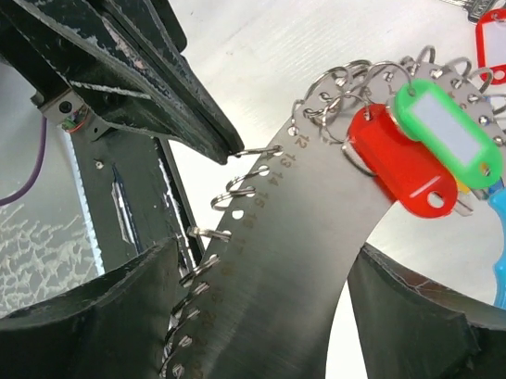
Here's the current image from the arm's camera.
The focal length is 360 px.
End to end, the red-tagged key seen at (411, 174) spans about 4.7 cm.
End to end, the green tag seen at (428, 116) spans about 4.5 cm.
The green tag seen at (428, 116) has a width of 1.8 cm.
The segment joining the green tag seen at (428, 116) and the red-tagged key seen at (411, 174) has a length of 2.1 cm.
In reality, the red-tagged key seen at (411, 174) is 1.9 cm wide.
In this photo, of the red tag seen at (496, 35) and the red-tagged key seen at (411, 174), the one closer to the camera is the red-tagged key.
The green tag seen at (428, 116) sits 12.3 cm from the camera.
